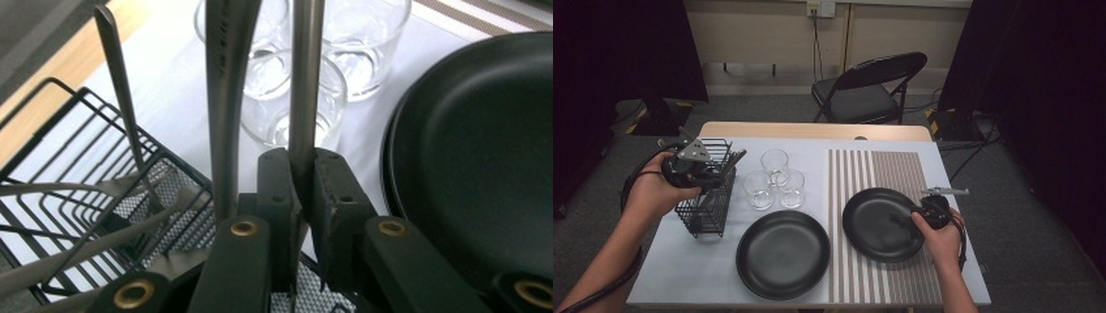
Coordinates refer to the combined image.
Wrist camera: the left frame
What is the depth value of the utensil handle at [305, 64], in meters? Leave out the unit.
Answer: 0.095
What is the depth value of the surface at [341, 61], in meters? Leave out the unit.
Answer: 0.311
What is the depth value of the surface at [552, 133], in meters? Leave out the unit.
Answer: 0.245
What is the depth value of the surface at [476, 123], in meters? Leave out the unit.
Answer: 0.255
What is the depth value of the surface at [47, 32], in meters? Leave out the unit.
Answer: 1.337
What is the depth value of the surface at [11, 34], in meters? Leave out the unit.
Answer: 1.372
